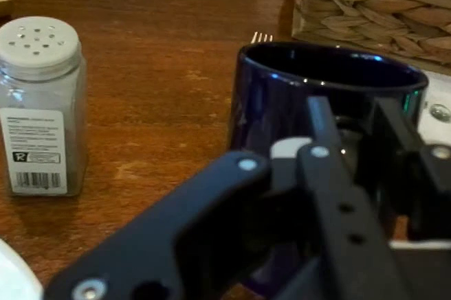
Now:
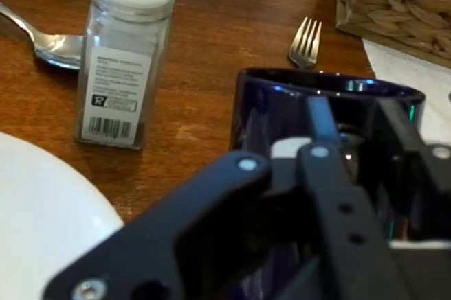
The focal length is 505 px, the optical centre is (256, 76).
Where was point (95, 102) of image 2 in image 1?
[17, 159]
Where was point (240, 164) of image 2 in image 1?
on the gripper
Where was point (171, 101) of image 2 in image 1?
[112, 139]
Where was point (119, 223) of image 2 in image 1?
[38, 287]
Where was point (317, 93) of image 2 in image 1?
moved
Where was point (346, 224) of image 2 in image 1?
on the gripper
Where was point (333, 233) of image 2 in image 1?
on the gripper
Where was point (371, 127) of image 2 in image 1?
on the gripper
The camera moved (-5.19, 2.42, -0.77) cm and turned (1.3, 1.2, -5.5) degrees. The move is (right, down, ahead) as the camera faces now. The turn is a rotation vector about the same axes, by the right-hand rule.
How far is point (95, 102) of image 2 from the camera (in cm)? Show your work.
In image 1: (17, 159)
Lens distortion: small
Without the rotation = (17, 159) rotated by (-1.3, -1.2, 5.5) degrees = (-4, 148)
Disparity in x = -4 - 95 = -99 px
Pixels from centre = -4 - 256 = -260 px
Depth = (focal length * move right - pixels from centre * move ahead) / disparity = (505 * (-5.19) - (-260) * (-0.77)) / (-99) = (-2620.95 - 200.2) / (-99) = -2821.15 / (-99) = 28.5 cm
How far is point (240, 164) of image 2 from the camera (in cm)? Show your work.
In image 1: it moves with the camera, so can't triangulate
Estimated depth ~ 11.9 cm
